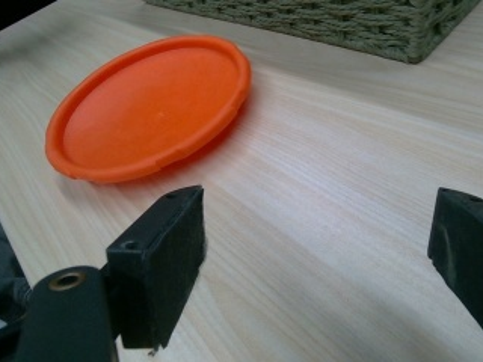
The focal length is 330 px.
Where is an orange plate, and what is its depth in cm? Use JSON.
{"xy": [159, 100], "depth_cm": 25.2}
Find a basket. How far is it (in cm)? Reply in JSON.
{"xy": [394, 29], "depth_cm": 20.7}
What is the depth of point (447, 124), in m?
0.178
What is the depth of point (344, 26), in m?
0.230
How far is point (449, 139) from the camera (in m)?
0.172
